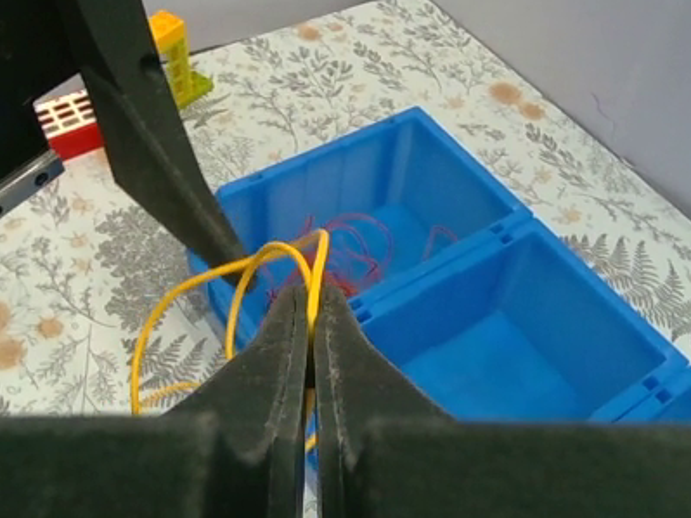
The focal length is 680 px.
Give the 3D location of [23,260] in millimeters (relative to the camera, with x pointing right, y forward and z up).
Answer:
(-295, 611, -2)

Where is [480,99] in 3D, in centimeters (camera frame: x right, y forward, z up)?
(16.0, 80.3, 18.9)

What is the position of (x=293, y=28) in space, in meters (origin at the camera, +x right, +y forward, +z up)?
(-0.067, 0.859, 0.298)

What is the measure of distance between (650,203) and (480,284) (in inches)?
11.15

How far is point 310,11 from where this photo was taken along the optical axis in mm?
920

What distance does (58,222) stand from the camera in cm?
64.1

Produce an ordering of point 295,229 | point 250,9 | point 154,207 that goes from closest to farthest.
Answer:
point 154,207 → point 295,229 → point 250,9

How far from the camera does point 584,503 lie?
0.032 metres

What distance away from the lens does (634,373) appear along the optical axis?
503 mm

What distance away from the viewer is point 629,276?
660mm

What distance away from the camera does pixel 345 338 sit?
10.9 cm

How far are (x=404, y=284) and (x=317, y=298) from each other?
366 mm

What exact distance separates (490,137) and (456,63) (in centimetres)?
13.7

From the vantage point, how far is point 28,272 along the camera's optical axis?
0.604m

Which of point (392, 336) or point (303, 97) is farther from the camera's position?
point (303, 97)

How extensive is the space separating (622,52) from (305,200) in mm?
371

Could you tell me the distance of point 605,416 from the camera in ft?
1.464

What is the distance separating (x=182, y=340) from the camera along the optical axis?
0.577 meters

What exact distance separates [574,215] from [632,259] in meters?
0.070

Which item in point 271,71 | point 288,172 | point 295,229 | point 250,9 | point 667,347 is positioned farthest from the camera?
point 250,9

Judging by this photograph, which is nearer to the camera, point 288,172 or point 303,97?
point 288,172

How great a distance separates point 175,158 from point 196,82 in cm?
58.6

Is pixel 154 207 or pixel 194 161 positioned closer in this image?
pixel 194 161
